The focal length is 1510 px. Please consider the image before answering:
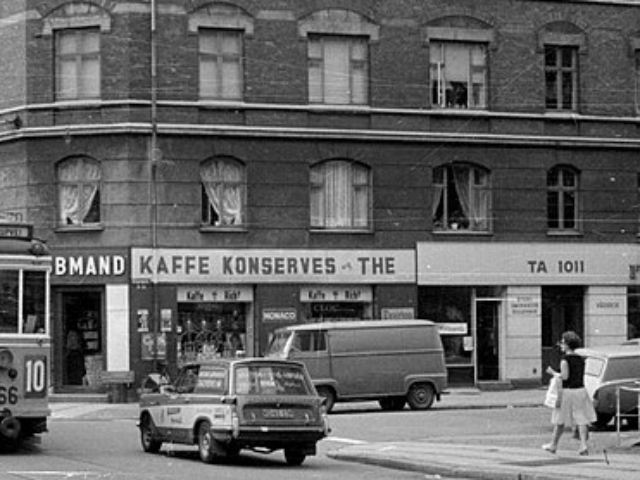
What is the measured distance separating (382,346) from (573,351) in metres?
14.2

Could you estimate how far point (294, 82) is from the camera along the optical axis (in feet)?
141

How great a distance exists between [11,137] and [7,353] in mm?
18863

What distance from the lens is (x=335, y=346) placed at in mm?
36532

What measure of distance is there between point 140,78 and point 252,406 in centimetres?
2060

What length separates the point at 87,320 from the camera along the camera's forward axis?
41.6 m

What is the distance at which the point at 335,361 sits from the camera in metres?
36.5

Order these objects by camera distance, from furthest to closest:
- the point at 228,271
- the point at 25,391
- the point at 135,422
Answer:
the point at 228,271 > the point at 135,422 > the point at 25,391

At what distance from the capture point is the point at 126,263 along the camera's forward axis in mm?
40868

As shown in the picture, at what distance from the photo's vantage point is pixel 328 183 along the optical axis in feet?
143

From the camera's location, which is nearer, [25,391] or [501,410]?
[25,391]

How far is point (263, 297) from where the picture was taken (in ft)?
140

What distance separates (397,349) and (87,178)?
10.3 meters

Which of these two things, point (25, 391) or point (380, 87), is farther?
point (380, 87)

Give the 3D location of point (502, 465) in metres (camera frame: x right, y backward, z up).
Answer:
(2.60, -21.87, -3.22)

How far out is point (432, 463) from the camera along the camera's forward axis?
22.3 m

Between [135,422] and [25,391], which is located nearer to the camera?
[25,391]

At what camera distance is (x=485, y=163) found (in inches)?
1783

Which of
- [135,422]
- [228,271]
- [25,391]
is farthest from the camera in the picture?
[228,271]

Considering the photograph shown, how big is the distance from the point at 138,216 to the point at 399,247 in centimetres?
799

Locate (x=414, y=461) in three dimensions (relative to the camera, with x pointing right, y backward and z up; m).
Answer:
(1.41, -22.63, -3.30)

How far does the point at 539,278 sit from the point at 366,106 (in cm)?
753

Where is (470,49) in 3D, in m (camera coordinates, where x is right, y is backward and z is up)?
(4.42, -45.50, 5.65)
